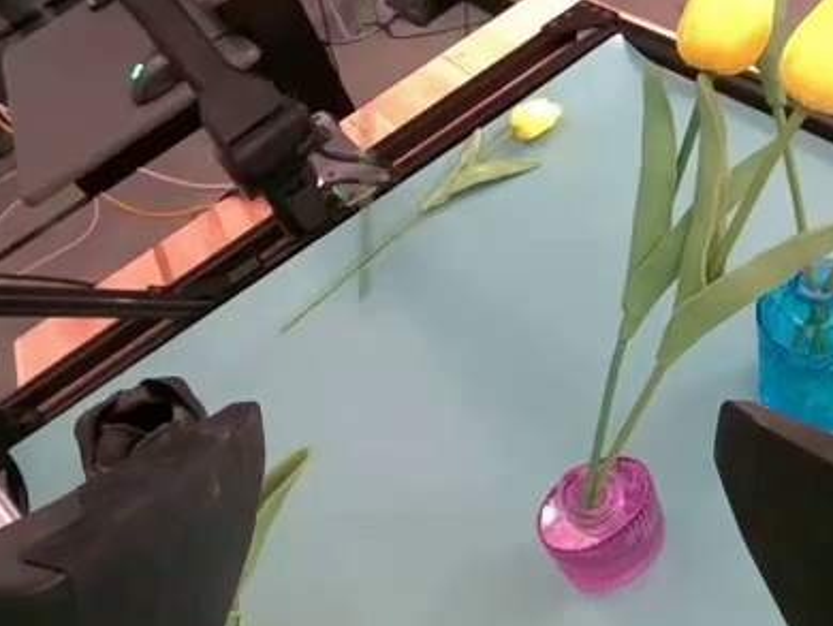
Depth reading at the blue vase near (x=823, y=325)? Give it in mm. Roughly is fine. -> 362
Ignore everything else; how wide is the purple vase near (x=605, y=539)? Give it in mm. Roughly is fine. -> 64
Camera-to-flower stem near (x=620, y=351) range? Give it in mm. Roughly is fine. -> 313
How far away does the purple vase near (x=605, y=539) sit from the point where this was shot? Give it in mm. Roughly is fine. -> 354
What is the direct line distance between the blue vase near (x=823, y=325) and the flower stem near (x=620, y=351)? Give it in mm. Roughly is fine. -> 130
